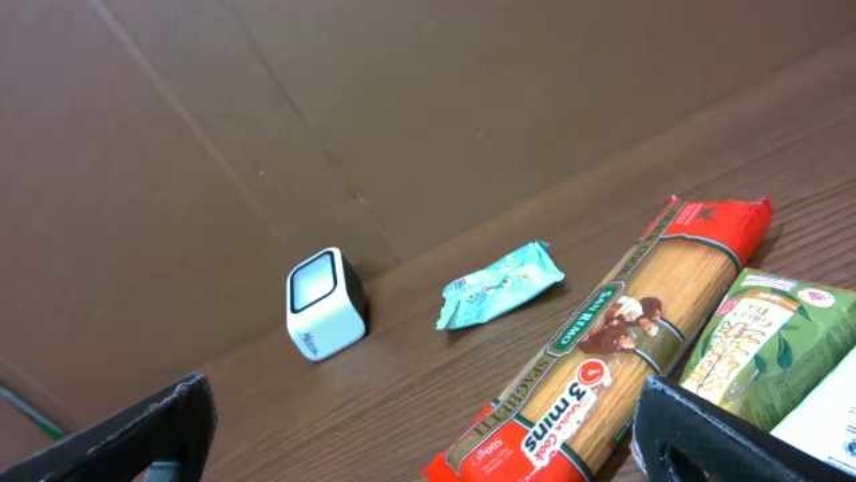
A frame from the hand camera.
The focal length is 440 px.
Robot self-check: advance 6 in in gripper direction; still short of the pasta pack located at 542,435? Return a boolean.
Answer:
False
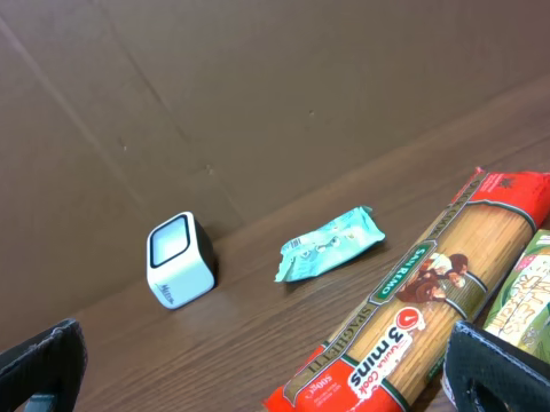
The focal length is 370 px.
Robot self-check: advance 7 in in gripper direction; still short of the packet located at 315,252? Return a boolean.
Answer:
True
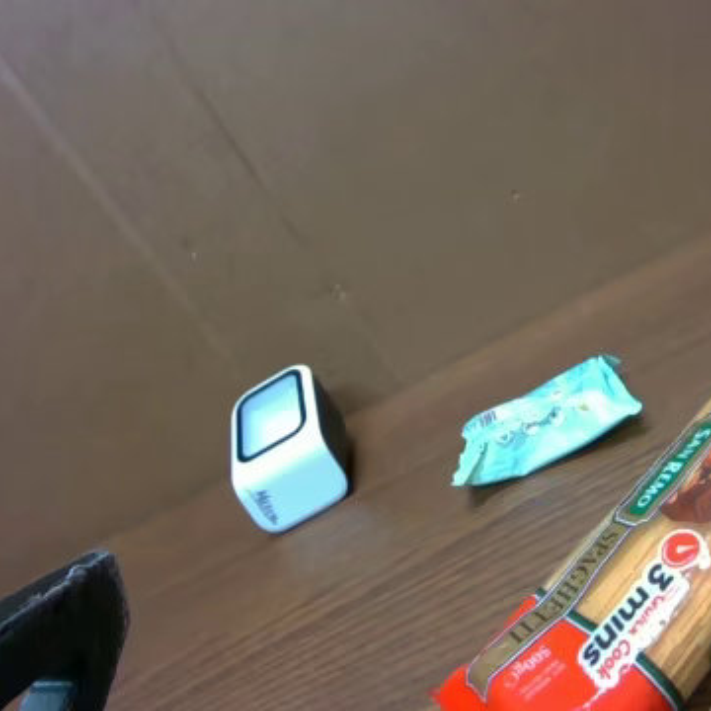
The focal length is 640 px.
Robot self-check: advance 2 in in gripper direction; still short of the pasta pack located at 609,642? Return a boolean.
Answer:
True
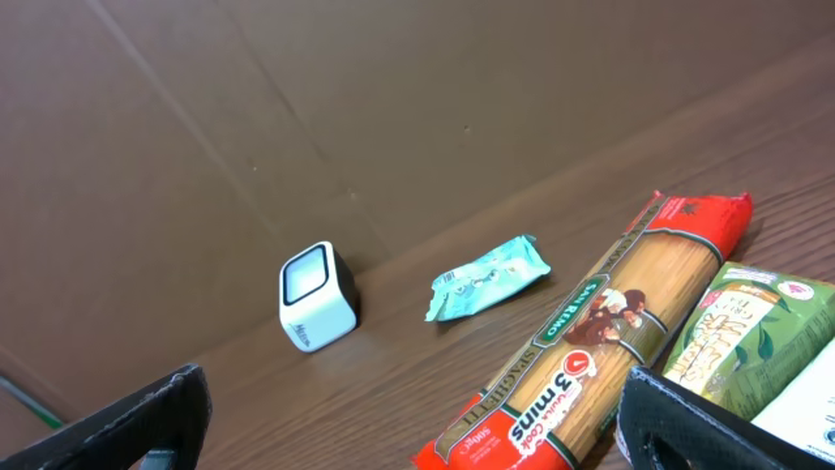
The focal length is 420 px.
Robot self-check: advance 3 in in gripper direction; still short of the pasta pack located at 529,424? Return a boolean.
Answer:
True
